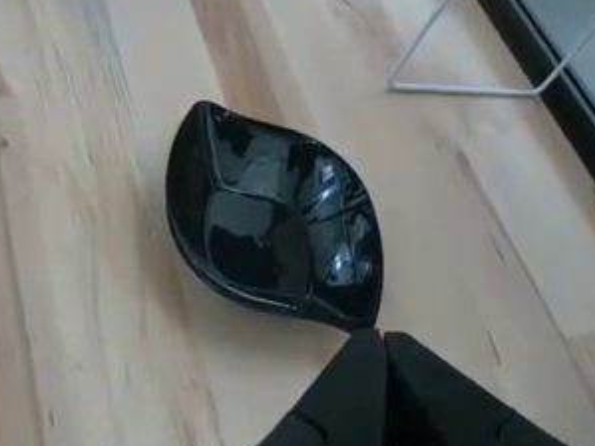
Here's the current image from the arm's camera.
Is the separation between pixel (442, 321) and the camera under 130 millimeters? No
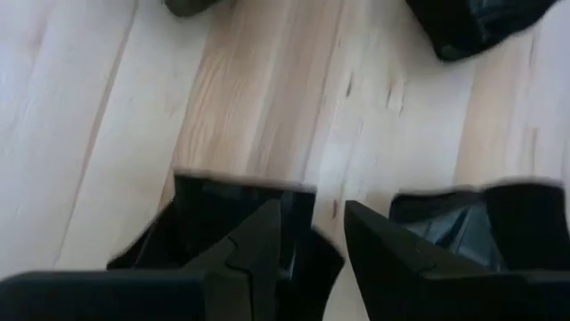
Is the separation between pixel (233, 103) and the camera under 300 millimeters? Yes
